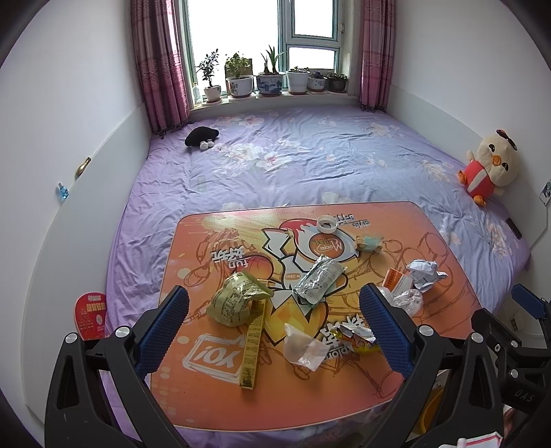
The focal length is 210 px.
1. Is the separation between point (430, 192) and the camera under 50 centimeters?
No.
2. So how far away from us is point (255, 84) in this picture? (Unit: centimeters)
147.4 centimeters.
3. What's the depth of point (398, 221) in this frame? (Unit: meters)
0.408 meters.
